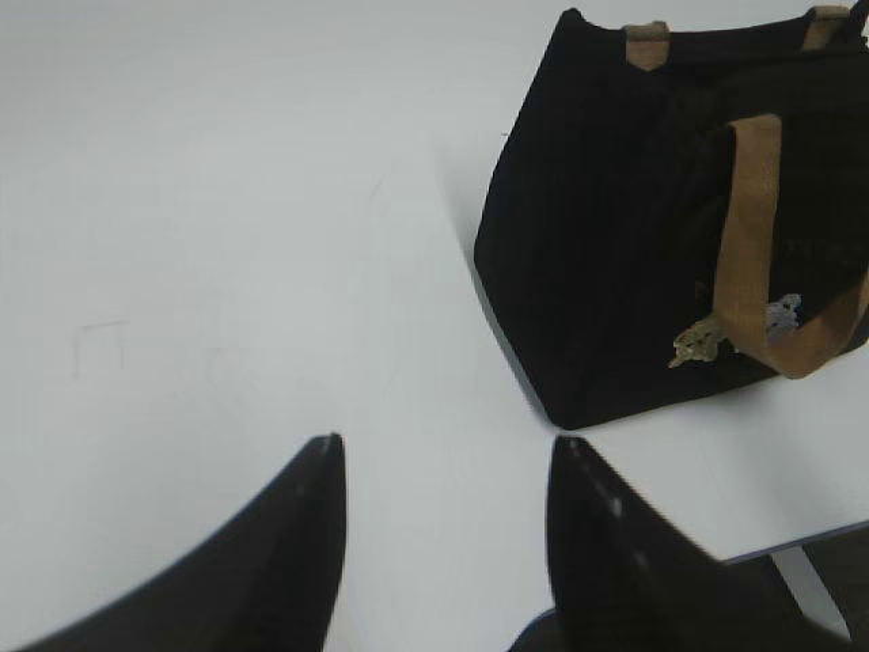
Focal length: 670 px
Prompt: Next target the black bag at 656,141: what gripper-frame move gets the fingertips there in centimetres?
Response: right: 9.2 cm, then up: 3.7 cm, then forward: 19.6 cm

